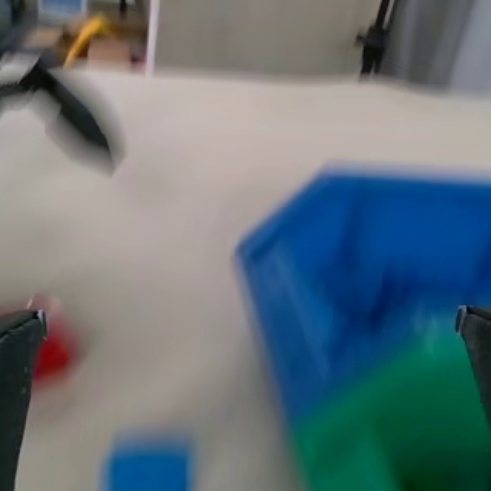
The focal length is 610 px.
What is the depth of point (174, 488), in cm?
21.9
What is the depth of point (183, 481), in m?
0.220
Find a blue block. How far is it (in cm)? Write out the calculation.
Pixel: (148, 471)
Endpoints: (105, 478), (191, 478)
Apparent size = 191 - 105 = 86 px
True size ~ 3.1 cm
Depth = focal length * true size / apparent size = 610 * 3.1 / 86 = 22.0 cm
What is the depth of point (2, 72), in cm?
30.1
